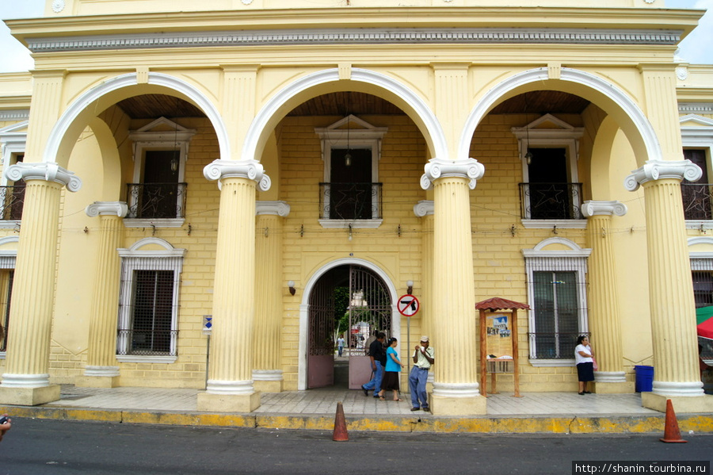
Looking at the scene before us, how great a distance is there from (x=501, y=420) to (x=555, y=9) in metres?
7.66

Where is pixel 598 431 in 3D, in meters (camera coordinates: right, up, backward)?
(3.96, -3.17, -9.03)

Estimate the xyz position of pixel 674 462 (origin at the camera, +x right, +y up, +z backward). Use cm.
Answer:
(403, -285, -700)

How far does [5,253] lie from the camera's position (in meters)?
14.0

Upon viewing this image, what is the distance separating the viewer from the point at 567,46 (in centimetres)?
1079

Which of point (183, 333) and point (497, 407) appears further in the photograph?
point (183, 333)

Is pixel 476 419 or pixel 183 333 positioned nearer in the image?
pixel 476 419

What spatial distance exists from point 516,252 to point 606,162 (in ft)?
10.0

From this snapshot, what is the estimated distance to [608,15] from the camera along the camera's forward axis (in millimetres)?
10672

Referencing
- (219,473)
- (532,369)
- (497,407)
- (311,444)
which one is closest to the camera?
(219,473)

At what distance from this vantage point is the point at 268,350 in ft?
41.7

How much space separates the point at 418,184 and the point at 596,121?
4408 millimetres

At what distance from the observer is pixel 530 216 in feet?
43.6

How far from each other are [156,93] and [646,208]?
10492mm

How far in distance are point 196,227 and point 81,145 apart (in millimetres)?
3867

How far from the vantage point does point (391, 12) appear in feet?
35.1

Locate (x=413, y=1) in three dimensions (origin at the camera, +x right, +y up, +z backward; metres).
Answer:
(1.14, 4.68, -10.98)

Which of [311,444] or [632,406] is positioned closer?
[311,444]

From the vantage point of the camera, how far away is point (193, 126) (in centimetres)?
1416

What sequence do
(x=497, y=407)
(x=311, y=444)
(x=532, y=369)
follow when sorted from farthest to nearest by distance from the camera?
(x=532, y=369)
(x=497, y=407)
(x=311, y=444)

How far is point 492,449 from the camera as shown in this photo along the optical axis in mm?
7926

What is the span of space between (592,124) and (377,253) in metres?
6.00

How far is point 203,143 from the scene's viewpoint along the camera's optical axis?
14047 mm
